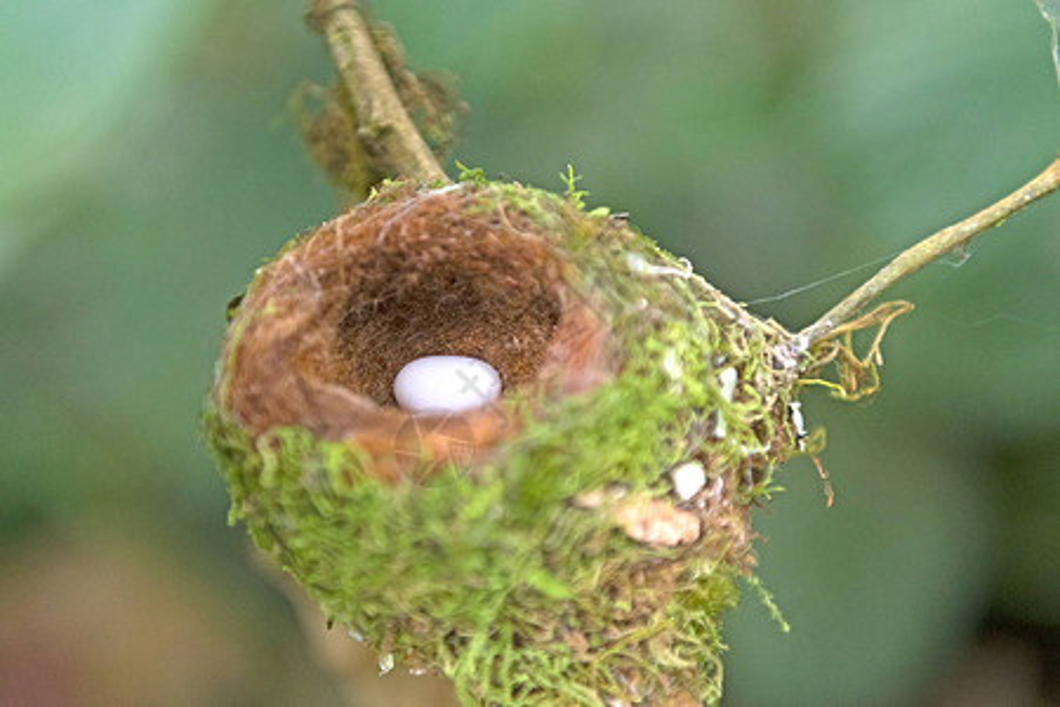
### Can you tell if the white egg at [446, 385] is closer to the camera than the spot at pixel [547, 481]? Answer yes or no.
no

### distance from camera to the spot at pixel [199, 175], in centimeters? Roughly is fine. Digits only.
21

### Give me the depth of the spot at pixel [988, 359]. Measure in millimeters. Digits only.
213

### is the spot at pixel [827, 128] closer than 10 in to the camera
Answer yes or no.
yes

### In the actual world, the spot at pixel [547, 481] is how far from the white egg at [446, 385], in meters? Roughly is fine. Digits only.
0.03

